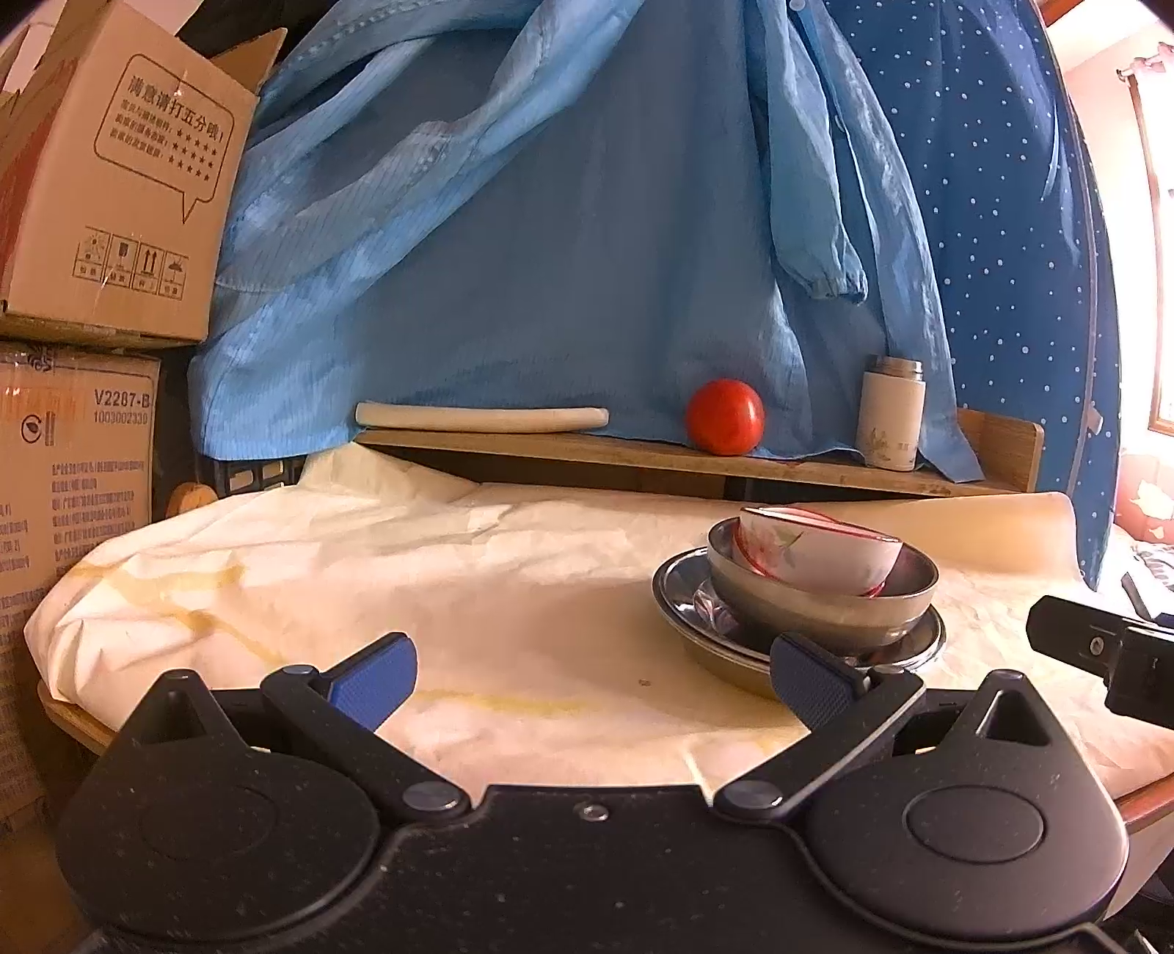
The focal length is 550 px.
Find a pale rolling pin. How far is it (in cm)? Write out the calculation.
Position in the image: (480, 416)
Edge pixels: (355, 415), (606, 422)
Apparent size = sqrt((606 - 355)^2 + (422 - 415)^2) = 251 px
Real size: about 23.9 cm
Depth = focal length * real size / apparent size = 550 * 23.9 / 251 = 52.4 cm
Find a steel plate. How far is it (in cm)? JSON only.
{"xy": [689, 638], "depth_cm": 24.3}
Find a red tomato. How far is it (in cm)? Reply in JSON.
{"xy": [726, 416], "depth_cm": 46.0}
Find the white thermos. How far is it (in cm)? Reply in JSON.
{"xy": [891, 423], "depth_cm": 46.8}
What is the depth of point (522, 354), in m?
0.515
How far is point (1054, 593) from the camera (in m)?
0.351
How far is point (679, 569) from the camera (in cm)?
31.1
